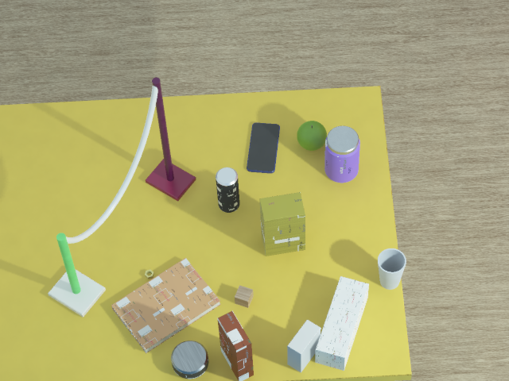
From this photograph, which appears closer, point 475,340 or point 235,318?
point 235,318

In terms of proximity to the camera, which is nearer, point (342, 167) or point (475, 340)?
point (342, 167)

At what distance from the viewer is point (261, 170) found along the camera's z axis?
3.573 meters

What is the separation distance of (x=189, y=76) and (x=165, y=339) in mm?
1540

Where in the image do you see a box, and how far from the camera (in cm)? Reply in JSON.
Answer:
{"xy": [303, 345], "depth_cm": 321.4}

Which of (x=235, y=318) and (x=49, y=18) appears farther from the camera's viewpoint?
(x=49, y=18)

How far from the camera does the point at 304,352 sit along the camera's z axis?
3218 mm

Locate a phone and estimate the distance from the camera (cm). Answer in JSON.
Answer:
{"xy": [263, 148], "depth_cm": 360.7}

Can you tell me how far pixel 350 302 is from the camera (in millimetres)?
3300

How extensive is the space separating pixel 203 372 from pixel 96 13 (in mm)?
1913

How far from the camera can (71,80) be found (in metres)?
4.704

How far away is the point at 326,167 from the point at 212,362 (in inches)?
22.75

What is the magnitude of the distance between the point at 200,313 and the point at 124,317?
177 millimetres

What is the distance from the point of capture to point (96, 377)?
3.297m

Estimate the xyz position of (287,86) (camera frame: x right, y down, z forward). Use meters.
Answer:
(0.108, -0.338, 4.665)

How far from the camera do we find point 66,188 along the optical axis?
3571 millimetres

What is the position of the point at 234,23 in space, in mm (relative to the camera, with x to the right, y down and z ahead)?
(-68, -563, 4810)

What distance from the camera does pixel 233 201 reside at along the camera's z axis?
347.4cm

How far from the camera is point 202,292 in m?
3.383
